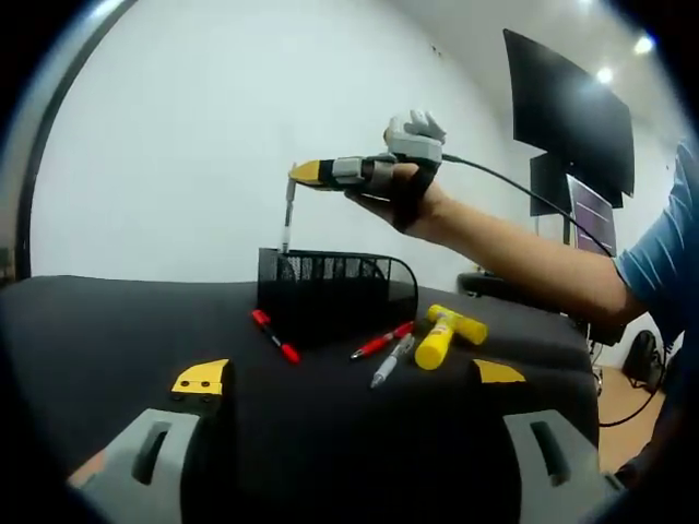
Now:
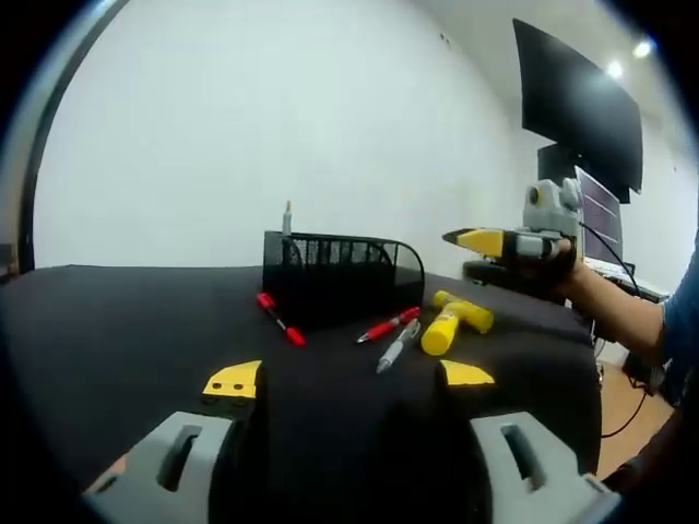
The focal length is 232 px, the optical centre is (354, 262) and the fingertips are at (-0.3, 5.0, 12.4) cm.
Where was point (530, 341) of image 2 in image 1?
[525, 352]
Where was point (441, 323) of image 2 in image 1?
[435, 337]
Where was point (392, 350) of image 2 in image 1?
[386, 365]
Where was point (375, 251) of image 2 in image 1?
[368, 267]
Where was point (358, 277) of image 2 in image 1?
[352, 293]
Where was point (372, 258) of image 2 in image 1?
[366, 273]
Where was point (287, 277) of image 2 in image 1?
[282, 294]
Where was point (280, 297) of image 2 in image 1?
[274, 314]
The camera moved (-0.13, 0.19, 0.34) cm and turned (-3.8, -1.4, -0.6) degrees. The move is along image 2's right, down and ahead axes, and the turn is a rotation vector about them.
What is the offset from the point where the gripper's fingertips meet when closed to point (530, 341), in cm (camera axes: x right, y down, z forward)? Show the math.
Same point in image 1: (525, 352)
Lens distortion: too large to triangulate
Estimated depth ~ 22.0 cm
Right of the camera ~ 22.5 cm
Down from the camera ~ 10.1 cm
From the fingertips = (right, down, depth) - fingertips = (22.5, 10.1, 22.0) - (-0.3, 5.0, 12.4) = (22.8, 5.1, 9.6) cm
Between the fingers? no
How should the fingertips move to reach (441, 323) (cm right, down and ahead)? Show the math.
Same point in image 1: (435, 337)
Lens distortion: small
Corrected for the turn = (435, 337) rotated by (3.8, 1.4, 0.6) degrees = (439, 322)
Parallax in x = 439 - 441 = -2 px, too small to triangulate
Estimated depth ~ 21.8 cm
Right of the camera ~ 8.9 cm
Down from the camera ~ 6.3 cm
From the fingertips = (right, down, depth) - fingertips = (8.9, 6.3, 21.8) - (-0.3, 5.0, 12.4) = (9.2, 1.3, 9.4) cm
Between the fingers? no
